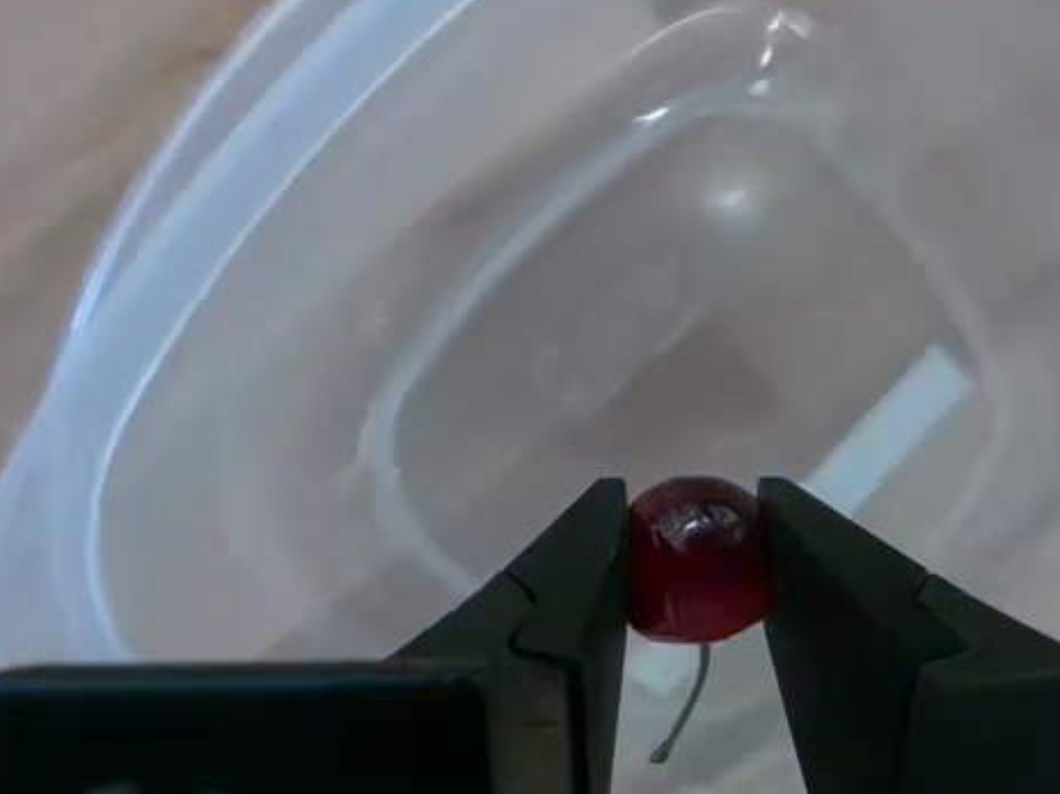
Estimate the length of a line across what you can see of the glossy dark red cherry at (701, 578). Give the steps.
Actual size ≈ 2.1 cm
Opposite edges: (701, 477), (701, 644)
Size in pixels = 644 − 477 = 167 px
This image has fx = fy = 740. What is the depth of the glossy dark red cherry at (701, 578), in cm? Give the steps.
Distance = focal length × actual size ÷ size in pixels = 740 × 2.1 ÷ 167 = 9.3 cm
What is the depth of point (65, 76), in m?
0.106
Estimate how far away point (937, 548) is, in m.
0.156
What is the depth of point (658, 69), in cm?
12.0
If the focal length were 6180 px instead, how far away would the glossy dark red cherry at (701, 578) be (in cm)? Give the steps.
Distance = focal length × actual size ÷ size in pixels = 6180 × 2.1 ÷ 167 = 77.7 cm
